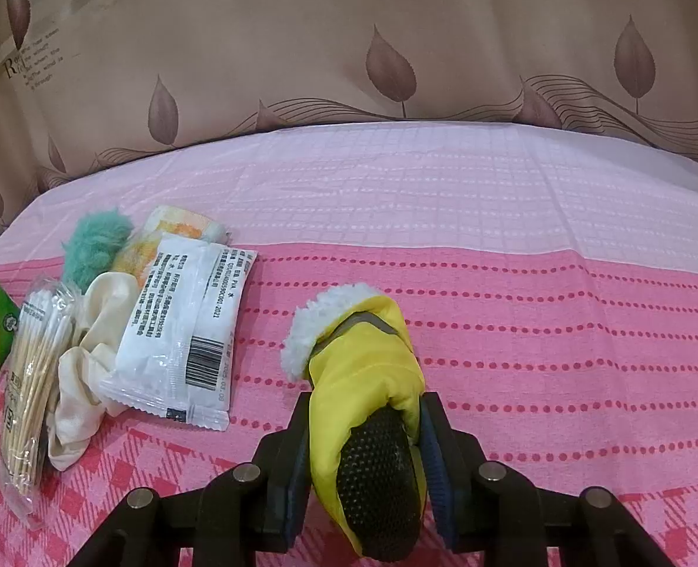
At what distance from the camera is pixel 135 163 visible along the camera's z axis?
42.7 cm

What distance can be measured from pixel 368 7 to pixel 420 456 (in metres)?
0.350

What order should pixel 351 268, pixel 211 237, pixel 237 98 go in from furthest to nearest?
pixel 237 98
pixel 211 237
pixel 351 268

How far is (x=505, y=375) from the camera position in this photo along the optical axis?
0.135m

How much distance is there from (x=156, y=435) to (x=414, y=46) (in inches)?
13.96

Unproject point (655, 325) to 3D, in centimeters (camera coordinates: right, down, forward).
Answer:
(15.6, 1.8, 13.5)

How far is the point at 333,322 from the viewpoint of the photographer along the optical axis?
0.115 metres

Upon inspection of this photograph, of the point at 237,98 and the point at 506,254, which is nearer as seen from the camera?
the point at 506,254

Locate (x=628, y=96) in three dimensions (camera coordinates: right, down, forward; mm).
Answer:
(293, -211, 263)

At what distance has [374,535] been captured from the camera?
7.6cm

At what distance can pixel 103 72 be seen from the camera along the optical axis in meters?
0.345

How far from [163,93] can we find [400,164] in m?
0.320

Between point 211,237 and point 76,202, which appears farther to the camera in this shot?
point 76,202

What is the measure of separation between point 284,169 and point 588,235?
245 mm

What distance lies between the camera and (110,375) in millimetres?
129

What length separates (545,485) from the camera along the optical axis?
0.098 m

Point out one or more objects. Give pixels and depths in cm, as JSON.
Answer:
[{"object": "small yellow bootie", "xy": [365, 381], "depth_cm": 9.7}]

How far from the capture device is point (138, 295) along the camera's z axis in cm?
16.0
